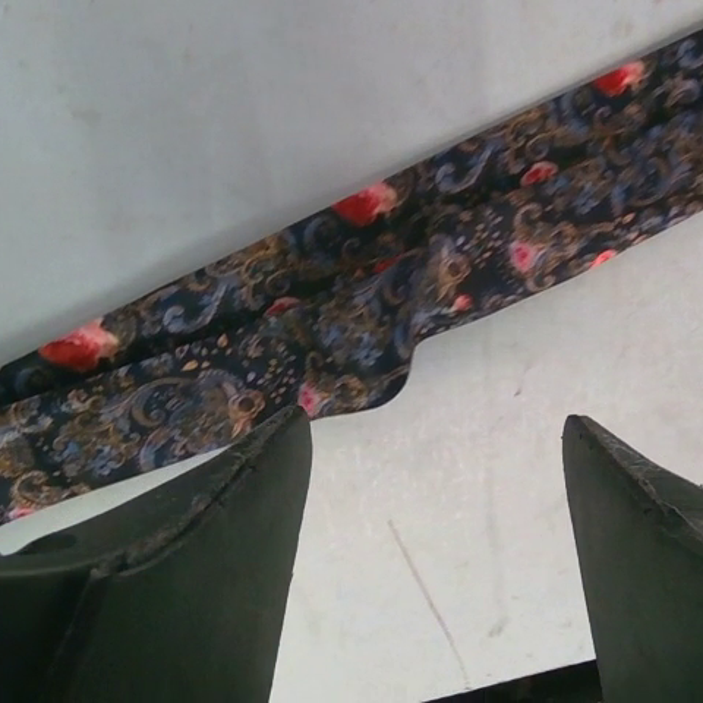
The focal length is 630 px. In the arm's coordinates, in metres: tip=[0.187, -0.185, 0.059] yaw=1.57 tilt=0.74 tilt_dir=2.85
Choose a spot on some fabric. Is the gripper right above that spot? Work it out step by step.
Fabric: at (292, 325)
Spot straight below the gripper: (393, 385)
Gap right in the image ~ -0.029 m
Gap up in the image ~ 0.019 m
Image right, in the arm's axes = (cos(yaw), sin(yaw)) = (cos(1.57), sin(1.57)) = (0.001, 1.000)
Image up, in the arm's axes = (-sin(yaw), cos(yaw)) = (-1.000, 0.001)
Move = gap right * image right + gap up * image up = -0.029 * (0.001, 1.000) + 0.019 * (-1.000, 0.001) = (-0.019, -0.029) m
New position = tip + move = (0.187, -0.185) + (-0.019, -0.029) = (0.168, -0.214) m
Distance to move = sqrt((-0.019)**2 + (-0.029)**2) = 0.035 m
Lined up (within 0.02 m)? 0.035 >= 0.02, so no
